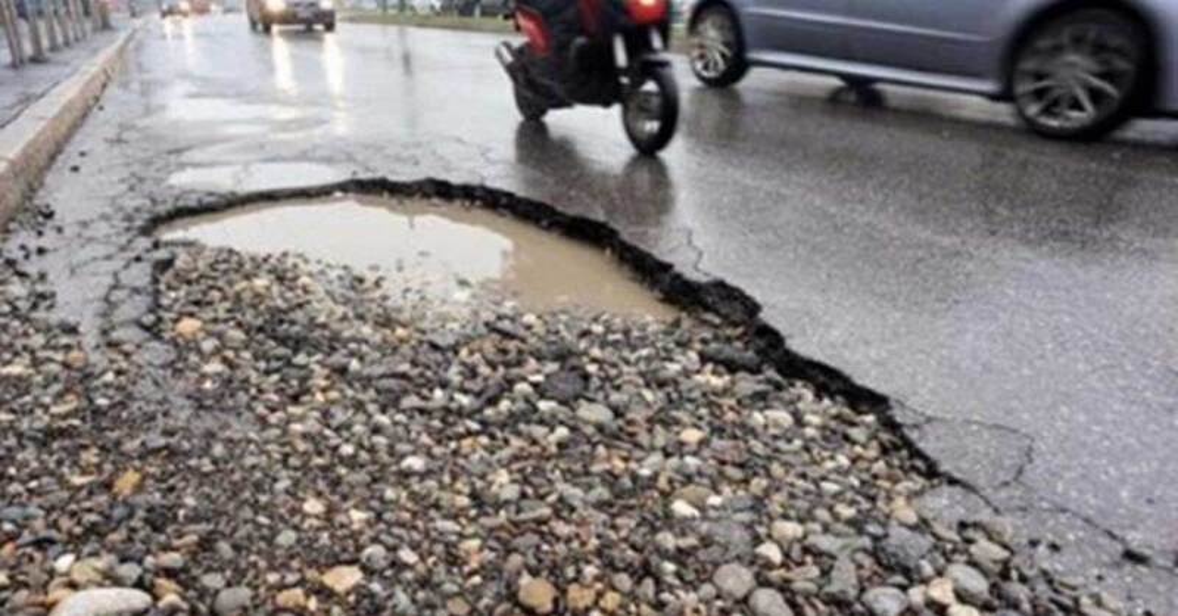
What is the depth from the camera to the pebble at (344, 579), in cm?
202.3
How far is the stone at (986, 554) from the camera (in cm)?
206.6
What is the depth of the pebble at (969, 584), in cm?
198.3
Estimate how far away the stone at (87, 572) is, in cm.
202.9
